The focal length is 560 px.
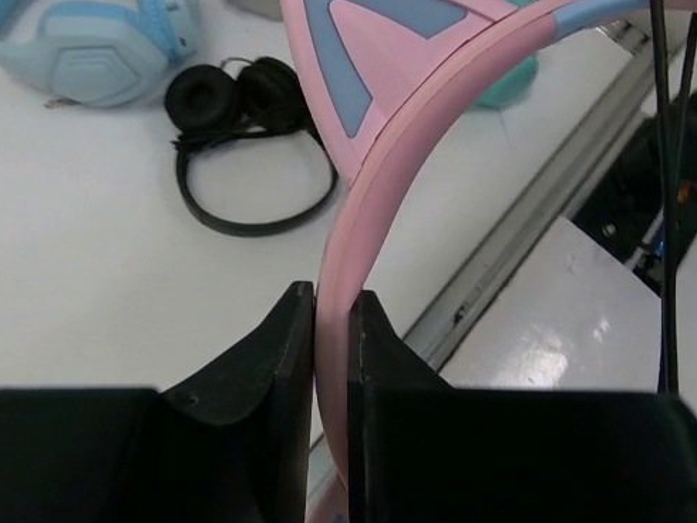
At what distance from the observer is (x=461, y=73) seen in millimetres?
115

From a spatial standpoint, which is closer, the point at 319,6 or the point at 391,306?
the point at 319,6

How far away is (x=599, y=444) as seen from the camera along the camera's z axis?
33mm

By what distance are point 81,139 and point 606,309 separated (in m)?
0.519

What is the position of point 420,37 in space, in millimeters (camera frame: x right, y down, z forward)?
(15, -48, 117)

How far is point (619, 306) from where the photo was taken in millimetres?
539

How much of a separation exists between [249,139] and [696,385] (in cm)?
48.5

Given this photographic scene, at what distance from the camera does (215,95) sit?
498 millimetres

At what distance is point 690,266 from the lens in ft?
1.885

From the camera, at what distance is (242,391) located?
0.080m

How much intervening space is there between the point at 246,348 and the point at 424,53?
71 millimetres

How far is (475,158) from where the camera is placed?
0.582 meters

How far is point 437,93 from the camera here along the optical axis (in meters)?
0.116

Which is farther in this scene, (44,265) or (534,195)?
(534,195)

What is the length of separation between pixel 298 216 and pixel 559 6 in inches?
15.63

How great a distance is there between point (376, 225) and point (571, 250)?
1.584 feet

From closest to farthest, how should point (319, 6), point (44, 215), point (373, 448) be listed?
1. point (373, 448)
2. point (319, 6)
3. point (44, 215)

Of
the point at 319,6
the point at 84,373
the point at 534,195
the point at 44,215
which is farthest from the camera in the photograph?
the point at 534,195

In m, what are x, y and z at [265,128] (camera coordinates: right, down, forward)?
(-0.080, -0.129, 0.536)

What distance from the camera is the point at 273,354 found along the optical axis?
0.318 feet

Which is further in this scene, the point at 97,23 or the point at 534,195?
the point at 534,195

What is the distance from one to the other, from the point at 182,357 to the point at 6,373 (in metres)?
0.128

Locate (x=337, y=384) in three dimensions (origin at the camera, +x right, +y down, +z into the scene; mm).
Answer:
(-2, 18, 84)
